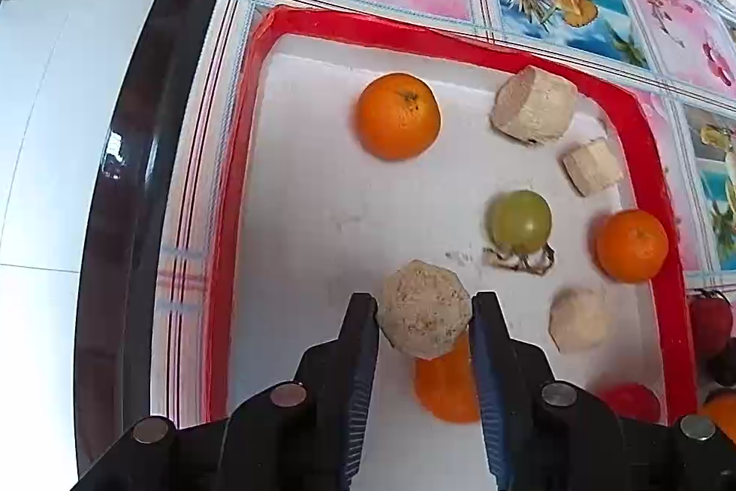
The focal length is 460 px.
To stack the orange located at <396, 122> on top of the dark fruit located at <730, 367>, which way across the picture must the orange located at <396, 122> be moved, right or left? -> right
Trimming the picture from its left side, which would disappear sooner: the dark fruit located at <730, 367> or the pale chunk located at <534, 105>? -> the pale chunk
Suppose someone at the camera is told the pale chunk is rightward of the orange located at <396, 122>. Were they told the truth? -> yes
